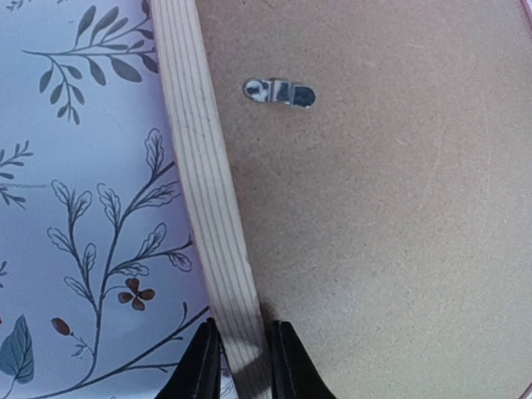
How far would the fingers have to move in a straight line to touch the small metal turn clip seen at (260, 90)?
About 3.3 inches from the small metal turn clip seen at (260, 90).

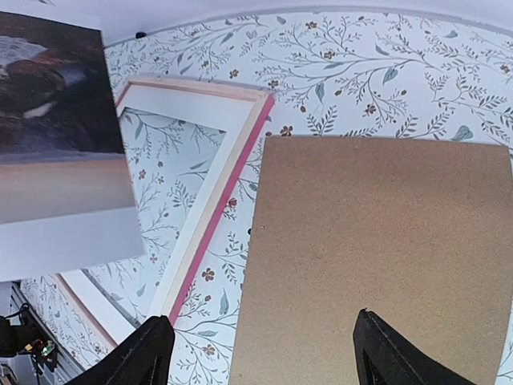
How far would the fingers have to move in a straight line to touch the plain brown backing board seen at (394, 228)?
About 8.4 inches from the plain brown backing board seen at (394, 228).

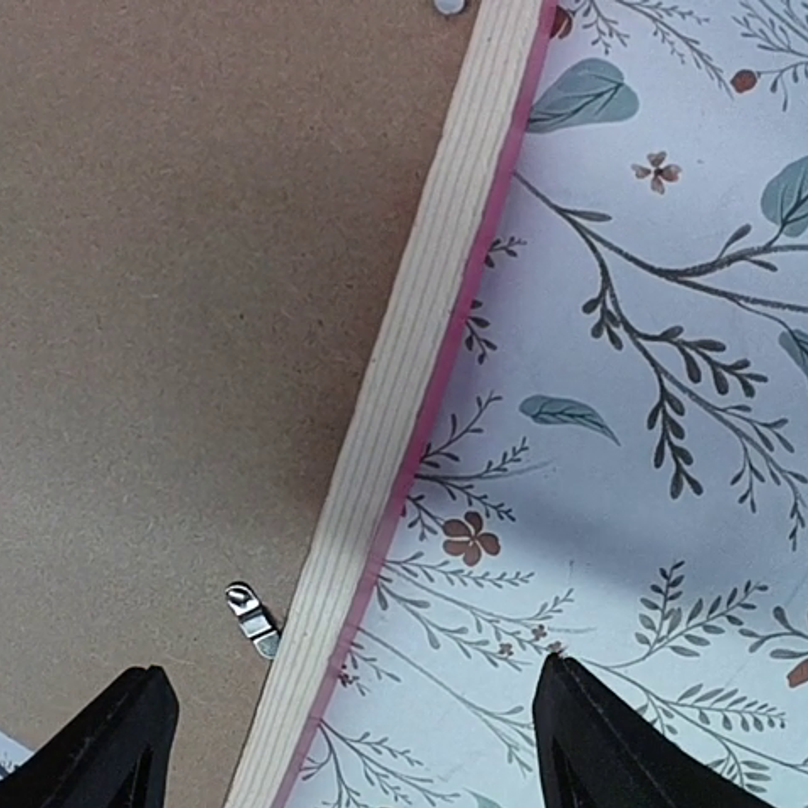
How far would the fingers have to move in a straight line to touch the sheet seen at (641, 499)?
About 3.2 inches from the sheet seen at (641, 499).

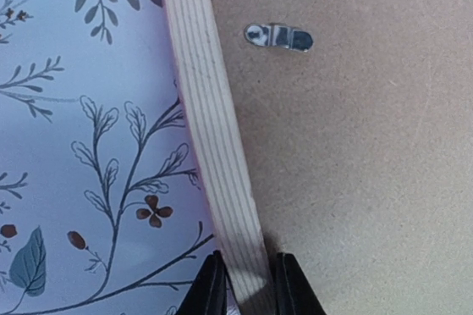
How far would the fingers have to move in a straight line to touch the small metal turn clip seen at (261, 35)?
About 3.3 inches from the small metal turn clip seen at (261, 35).

